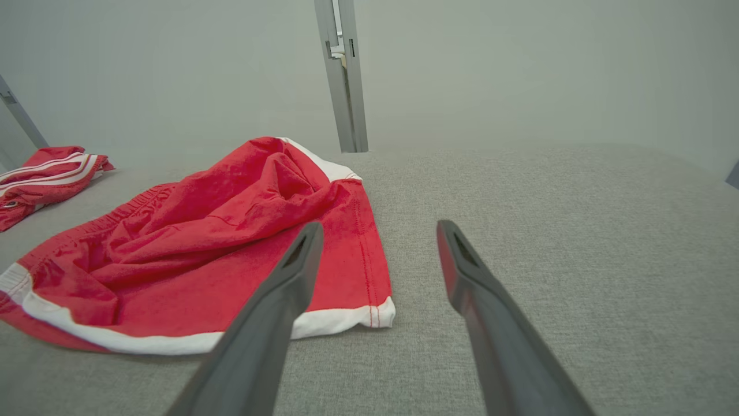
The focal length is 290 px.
What's the depth of the garment @ column 230, row 230 in this frame? (Unit: centimeters)
~24.0 centimetres
What's the depth of the spot at column 249, row 346 in this frame? (Unit: centimeters)
~6.1 centimetres
What's the depth of the spot at column 152, row 174 in this frame? (Unit: centimeters)
~45.4 centimetres
What's the depth of the spot at column 609, row 78 in this frame? (Unit: centimeters)
~58.7 centimetres
What's the depth of the spot at column 463, row 252 in this frame? (Unit: centimeters)
~9.2 centimetres
What's the depth of the spot at column 357, row 48 in this frame? (Unit: centimeters)
~62.3 centimetres
Please report the distance between the lens and the spot at column 437, row 127. (Unit: centimeters)
~69.8 centimetres
